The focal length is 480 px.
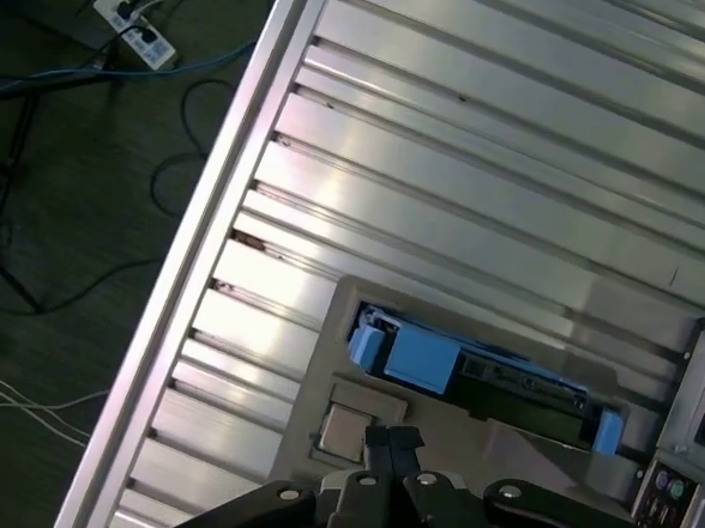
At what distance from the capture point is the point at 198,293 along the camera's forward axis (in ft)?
1.166

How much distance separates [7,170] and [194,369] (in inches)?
44.46

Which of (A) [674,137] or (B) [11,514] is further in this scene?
(B) [11,514]

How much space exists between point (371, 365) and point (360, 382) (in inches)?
6.07

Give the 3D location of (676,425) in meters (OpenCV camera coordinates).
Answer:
(0.235, 0.118, 0.338)

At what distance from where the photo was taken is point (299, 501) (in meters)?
0.105

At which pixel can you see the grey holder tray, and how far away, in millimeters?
[517,443], 342 millimeters

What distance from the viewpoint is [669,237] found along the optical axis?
0.357 m

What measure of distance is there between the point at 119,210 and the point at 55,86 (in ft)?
1.015

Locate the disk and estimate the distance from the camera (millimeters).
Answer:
(493, 383), 198 millimeters

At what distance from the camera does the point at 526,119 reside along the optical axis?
1.185ft

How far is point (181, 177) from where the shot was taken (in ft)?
3.935

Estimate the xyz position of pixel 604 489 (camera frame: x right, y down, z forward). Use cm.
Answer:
(18.7, 16.7, 34.6)

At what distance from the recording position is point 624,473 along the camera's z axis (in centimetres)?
34.7

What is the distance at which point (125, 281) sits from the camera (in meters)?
1.187

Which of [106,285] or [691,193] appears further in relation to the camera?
[106,285]

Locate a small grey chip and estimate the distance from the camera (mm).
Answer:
(343,425), 334 mm

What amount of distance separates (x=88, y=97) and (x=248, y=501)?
135.5cm

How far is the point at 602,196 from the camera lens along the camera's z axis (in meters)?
0.358
